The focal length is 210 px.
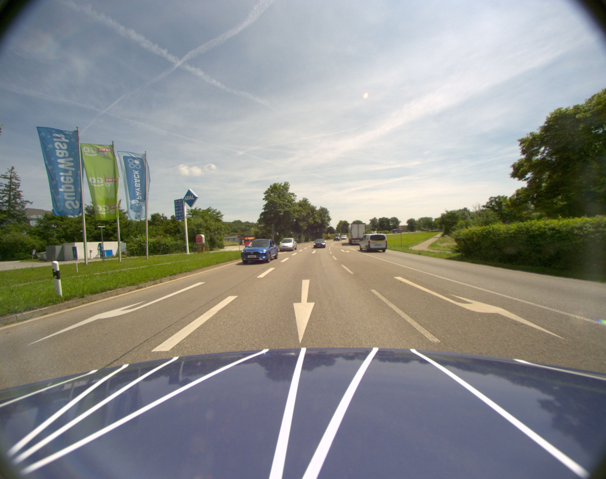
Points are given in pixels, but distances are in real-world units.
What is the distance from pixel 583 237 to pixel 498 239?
3407 mm

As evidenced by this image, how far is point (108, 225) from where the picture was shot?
109 feet

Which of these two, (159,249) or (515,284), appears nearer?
(515,284)

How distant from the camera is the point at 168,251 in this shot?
3063 cm

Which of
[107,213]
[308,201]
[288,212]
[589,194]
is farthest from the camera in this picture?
[308,201]

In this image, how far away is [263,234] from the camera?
53.3 metres

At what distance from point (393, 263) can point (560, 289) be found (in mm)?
6860

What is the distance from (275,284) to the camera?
810 cm

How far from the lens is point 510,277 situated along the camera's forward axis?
26.4 feet

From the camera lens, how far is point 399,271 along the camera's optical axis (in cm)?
991

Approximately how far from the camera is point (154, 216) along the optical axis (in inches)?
1921

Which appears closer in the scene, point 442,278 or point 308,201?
point 442,278

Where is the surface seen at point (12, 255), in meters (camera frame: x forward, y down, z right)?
(35.02, 2.28, -47.96)

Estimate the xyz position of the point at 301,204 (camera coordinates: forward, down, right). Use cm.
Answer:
(5628, -997, -73)

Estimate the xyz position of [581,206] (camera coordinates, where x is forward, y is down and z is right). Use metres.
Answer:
(12.12, -2.02, 15.81)

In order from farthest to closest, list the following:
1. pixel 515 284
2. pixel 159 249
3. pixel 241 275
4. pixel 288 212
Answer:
pixel 288 212 > pixel 159 249 > pixel 241 275 > pixel 515 284

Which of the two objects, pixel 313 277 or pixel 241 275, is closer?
pixel 313 277

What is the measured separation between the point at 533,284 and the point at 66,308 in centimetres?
1340

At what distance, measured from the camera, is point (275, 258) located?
670 inches

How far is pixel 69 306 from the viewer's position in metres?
5.57

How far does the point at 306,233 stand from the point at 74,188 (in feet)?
169

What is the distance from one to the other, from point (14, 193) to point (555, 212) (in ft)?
245

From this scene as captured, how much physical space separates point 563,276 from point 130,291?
15.4 m
